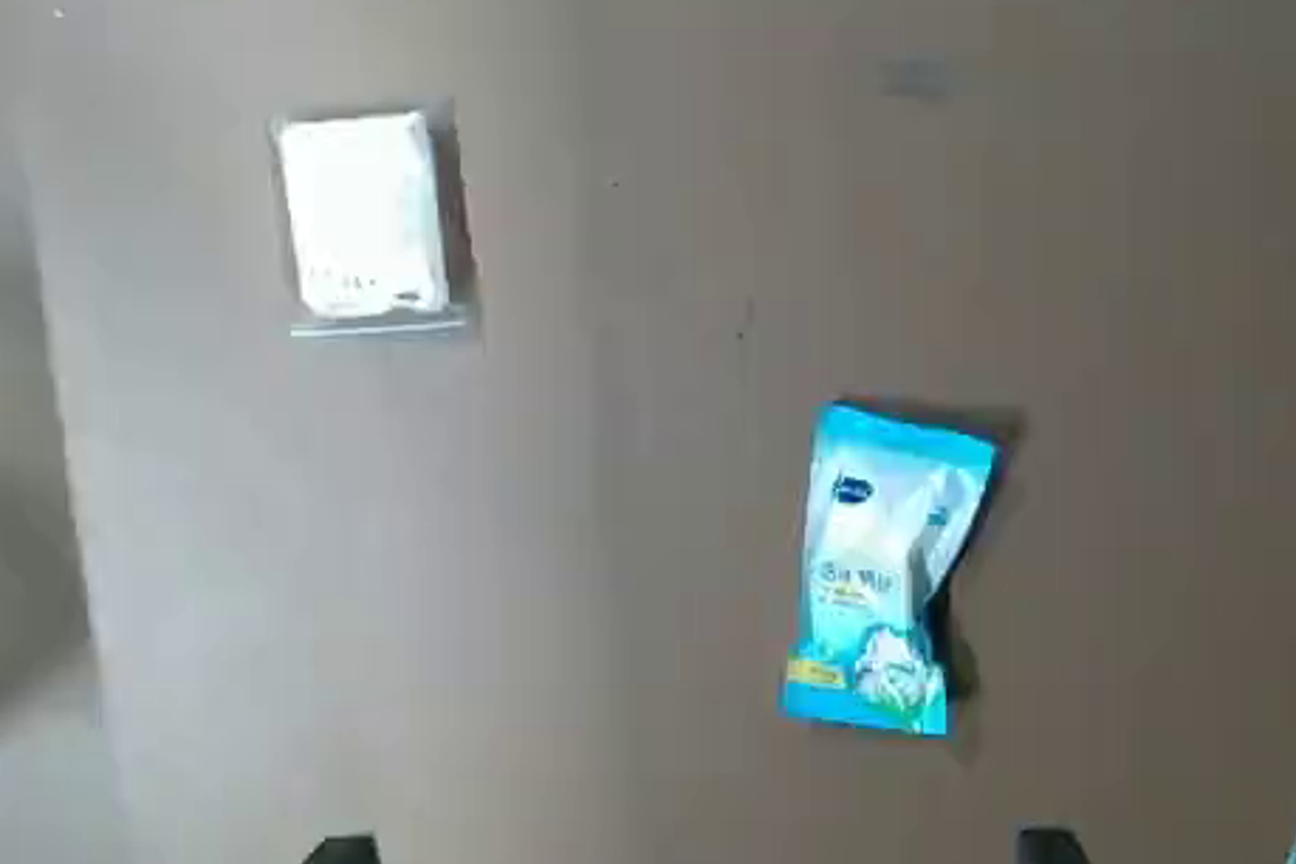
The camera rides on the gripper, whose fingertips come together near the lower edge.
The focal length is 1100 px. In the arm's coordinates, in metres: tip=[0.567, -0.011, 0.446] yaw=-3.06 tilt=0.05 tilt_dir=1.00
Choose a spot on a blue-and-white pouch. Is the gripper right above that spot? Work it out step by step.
Blue-and-white pouch: pixel (885, 568)
Going straight down, the gripper lands at: (780, 436)
Gap right in the picture: about 0.056 m
Gap up in the picture: about -0.070 m
Picture right, in the arm's axes = (cos(yaw), sin(yaw)) = (cos(-3.06), sin(-3.06)) = (-0.997, -0.082)
Picture up, in the arm's axes = (-sin(yaw), cos(yaw)) = (0.082, -0.997)
Move = gap right * picture right + gap up * picture up = 0.056 * (-0.997, -0.082) + (-0.070) * (0.082, -0.997) = (-0.062, 0.065) m
Goal = tip + move = (0.567, -0.011) + (-0.062, 0.065) = (0.505, 0.054) m
Length of the move = sqrt((-0.062)^2 + 0.065^2) = 0.090 m
Lined up (within 0.02 m)? 0.090 >= 0.02, so no
